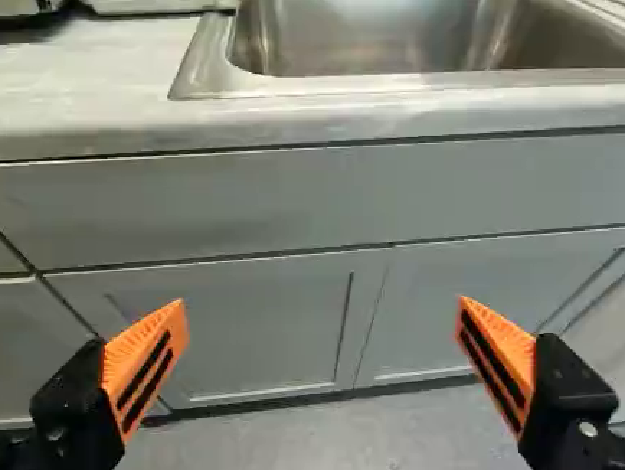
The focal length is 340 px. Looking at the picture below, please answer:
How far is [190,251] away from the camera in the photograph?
0.461 metres

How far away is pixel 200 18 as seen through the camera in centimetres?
49.2

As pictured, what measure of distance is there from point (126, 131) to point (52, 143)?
0.069 metres

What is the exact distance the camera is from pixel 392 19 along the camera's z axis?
64.2 cm

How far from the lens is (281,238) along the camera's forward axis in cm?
46.2

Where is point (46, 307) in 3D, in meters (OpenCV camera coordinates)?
(-0.388, 0.107, 0.506)

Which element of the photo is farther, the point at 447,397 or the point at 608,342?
the point at 447,397

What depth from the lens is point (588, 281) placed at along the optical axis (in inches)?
23.35

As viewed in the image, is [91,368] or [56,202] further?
[56,202]

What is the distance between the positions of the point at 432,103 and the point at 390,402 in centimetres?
74.5

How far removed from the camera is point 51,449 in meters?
0.101

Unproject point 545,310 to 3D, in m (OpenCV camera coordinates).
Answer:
(0.444, 0.145, 0.647)

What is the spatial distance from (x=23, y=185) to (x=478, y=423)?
966mm

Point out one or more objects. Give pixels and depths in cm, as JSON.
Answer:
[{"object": "tray", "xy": [154, 0], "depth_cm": 47.8}, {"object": "tabletop", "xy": [18, 110], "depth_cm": 32.9}, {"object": "sink", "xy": [421, 87], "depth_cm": 35.2}]

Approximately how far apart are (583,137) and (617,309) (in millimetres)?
399

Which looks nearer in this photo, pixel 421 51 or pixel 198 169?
pixel 198 169

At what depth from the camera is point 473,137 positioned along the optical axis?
14.97 inches

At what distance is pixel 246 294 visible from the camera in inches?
21.12
